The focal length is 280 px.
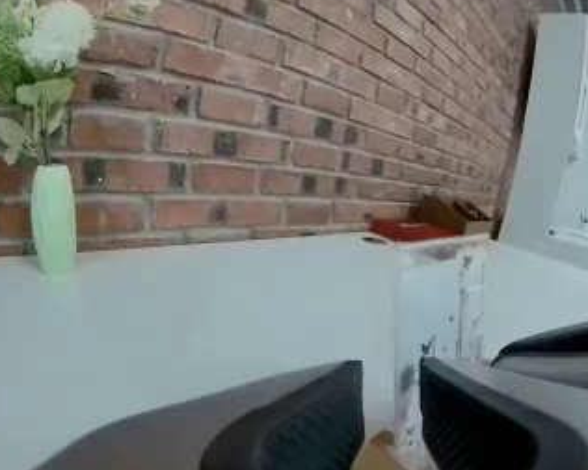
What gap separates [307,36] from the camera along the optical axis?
46.7 cm

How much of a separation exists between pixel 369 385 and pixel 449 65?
896 mm

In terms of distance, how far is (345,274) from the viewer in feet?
1.391

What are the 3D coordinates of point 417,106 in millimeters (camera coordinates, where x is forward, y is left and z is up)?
(665, -316, 355)

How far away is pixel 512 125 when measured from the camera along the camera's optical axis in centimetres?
104.4

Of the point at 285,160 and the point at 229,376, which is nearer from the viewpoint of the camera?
the point at 229,376

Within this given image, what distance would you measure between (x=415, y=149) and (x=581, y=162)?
6.474 ft

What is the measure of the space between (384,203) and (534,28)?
4.930ft

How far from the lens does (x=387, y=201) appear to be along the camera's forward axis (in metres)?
0.711

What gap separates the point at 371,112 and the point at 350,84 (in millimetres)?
84

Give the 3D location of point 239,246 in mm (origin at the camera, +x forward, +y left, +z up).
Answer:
(501, 94, -19)

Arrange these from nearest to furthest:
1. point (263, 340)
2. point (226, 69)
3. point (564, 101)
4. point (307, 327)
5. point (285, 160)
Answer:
point (263, 340) → point (307, 327) → point (226, 69) → point (285, 160) → point (564, 101)

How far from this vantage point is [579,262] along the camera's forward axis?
2.708ft

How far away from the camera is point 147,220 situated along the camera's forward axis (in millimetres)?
441

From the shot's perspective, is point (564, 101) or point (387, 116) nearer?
point (387, 116)

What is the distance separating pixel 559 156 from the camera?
0.863m

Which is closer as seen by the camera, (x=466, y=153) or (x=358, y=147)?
(x=358, y=147)

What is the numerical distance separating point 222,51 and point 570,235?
66.15 inches

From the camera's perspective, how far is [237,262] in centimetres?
43.1

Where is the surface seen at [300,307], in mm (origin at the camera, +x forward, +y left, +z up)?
(322, -5, -82)

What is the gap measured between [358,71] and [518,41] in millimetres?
1105

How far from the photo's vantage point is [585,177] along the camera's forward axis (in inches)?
53.78

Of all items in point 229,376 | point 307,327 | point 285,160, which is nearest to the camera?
point 229,376
